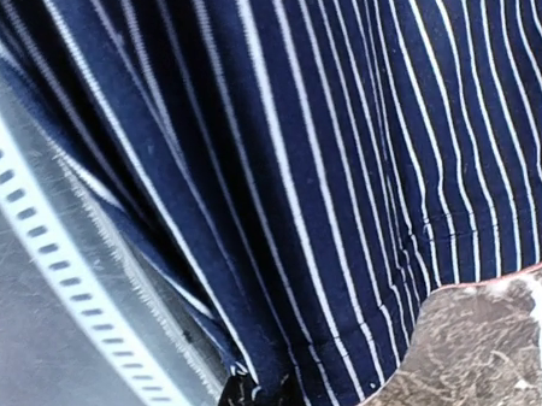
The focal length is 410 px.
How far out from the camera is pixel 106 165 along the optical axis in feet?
0.275

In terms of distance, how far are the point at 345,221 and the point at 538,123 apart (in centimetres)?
6.8

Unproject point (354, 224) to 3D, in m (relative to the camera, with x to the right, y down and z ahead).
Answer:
(0.021, 0.005, 0.100)

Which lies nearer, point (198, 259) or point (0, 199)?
point (198, 259)

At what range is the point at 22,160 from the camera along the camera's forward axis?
167 mm

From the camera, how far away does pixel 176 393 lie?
22.9cm

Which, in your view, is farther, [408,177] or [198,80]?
[408,177]

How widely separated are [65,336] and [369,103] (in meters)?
0.229

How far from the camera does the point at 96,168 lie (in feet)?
0.275

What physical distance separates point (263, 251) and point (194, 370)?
0.485 ft

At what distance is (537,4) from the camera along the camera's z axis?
0.299 feet

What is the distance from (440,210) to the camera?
0.118 meters

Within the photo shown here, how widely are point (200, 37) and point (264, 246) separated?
0.048 meters

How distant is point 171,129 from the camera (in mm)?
86

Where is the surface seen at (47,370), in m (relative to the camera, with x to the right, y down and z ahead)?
(-0.169, 0.127, 0.264)

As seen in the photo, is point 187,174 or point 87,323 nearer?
point 187,174

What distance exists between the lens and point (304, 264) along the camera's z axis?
9.6 cm

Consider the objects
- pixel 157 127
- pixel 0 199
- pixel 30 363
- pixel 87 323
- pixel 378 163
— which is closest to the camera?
pixel 157 127

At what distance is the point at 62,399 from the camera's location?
286mm

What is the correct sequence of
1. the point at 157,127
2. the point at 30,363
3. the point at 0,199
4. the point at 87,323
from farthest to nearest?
the point at 30,363
the point at 87,323
the point at 0,199
the point at 157,127

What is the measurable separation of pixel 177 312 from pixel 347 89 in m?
0.143

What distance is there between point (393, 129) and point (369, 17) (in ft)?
0.103

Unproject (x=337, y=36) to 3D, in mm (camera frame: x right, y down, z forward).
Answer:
(16, -40, 92)
